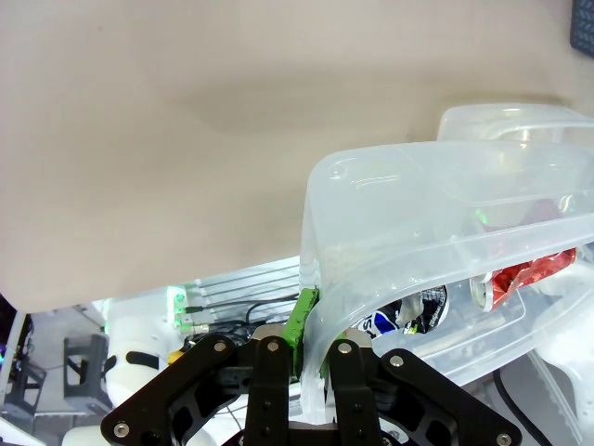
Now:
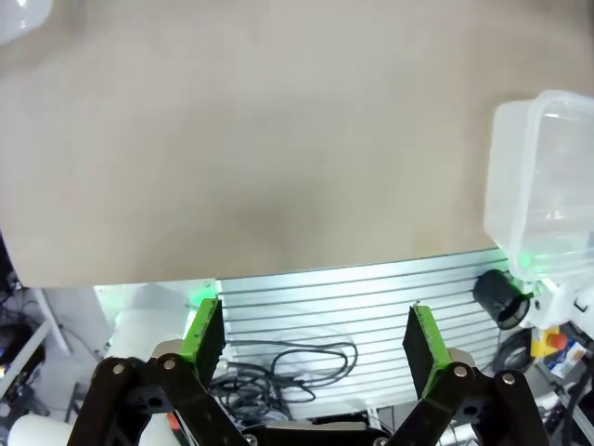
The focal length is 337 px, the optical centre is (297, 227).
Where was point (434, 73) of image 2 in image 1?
[382, 88]
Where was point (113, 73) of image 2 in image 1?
[54, 133]
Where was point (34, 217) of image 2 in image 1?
[17, 263]
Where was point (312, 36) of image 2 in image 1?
[252, 68]
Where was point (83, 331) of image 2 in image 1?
hidden
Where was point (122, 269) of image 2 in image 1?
[108, 289]
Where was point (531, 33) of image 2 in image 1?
[491, 30]
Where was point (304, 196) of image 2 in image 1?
[259, 212]
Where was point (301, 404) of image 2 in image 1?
hidden
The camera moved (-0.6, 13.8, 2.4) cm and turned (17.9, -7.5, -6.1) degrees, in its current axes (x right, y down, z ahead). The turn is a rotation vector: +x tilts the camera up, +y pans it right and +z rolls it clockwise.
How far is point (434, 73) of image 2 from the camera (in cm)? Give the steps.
In image 1: (382, 88)
Lens distortion: too large to triangulate
Depth by eye ≈ 32.1 cm
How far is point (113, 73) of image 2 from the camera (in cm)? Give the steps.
In image 1: (54, 133)
Lens distortion: too large to triangulate
Depth by eye ≈ 29.9 cm
